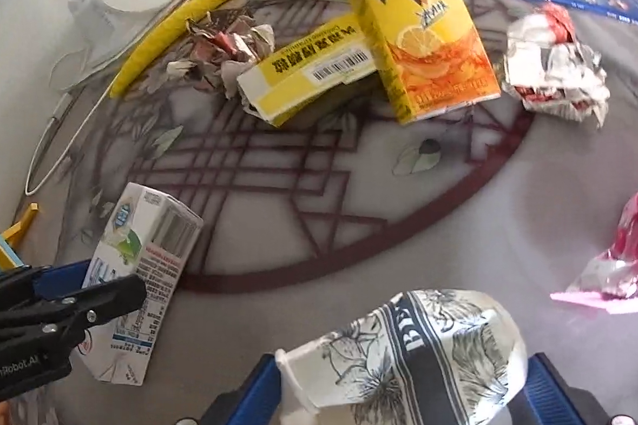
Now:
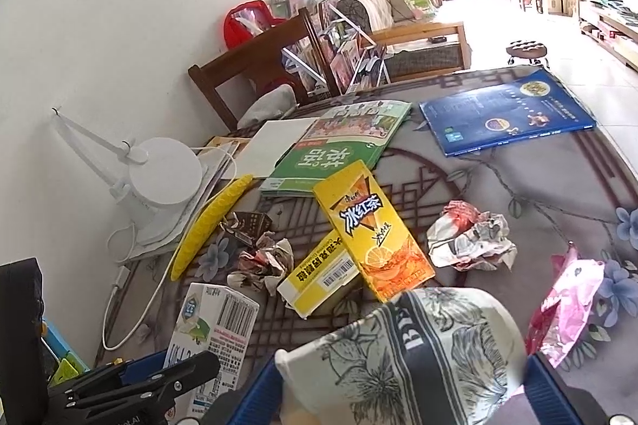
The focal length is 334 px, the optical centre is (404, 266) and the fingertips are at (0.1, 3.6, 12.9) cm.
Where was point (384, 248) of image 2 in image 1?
[431, 33]
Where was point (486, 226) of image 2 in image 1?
[588, 55]
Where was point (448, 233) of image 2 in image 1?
[542, 37]
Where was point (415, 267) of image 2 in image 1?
[474, 73]
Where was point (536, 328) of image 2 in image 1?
[634, 221]
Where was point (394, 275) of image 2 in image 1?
[439, 74]
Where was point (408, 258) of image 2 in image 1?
[466, 58]
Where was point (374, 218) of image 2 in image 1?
out of view
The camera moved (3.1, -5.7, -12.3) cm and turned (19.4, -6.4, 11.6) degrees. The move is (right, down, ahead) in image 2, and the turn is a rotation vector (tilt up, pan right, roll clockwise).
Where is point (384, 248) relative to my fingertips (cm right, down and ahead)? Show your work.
Same point in image 1: (431, 33)
Lens distortion: too large to triangulate
Depth by eye ~ 30.5 cm
Right of the camera = (x - centre x) * depth / focal length = (384 - 404) * 30.5 / 334 = -1.8 cm
Down from the camera = (y - centre y) * depth / focal length = (248 - 266) * 30.5 / 334 = -1.6 cm
Offset = (right, down, depth) - fingertips = (-1.8, -1.6, 30.5) - (0.1, 3.6, 12.9) = (-1.9, -5.2, 17.6) cm
Is that point where the fingertips would close? no
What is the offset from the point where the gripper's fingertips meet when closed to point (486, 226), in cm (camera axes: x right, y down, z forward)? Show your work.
Same point in image 1: (588, 55)
Lens distortion: too large to triangulate
Depth by eye ~ 29.1 cm
Right of the camera ~ 7.3 cm
Down from the camera ~ -3.6 cm
Offset = (right, down, depth) - fingertips = (7.3, -3.6, 29.1) - (0.1, 3.6, 12.9) = (7.2, -7.2, 16.2) cm
Is that point where the fingertips would close? no
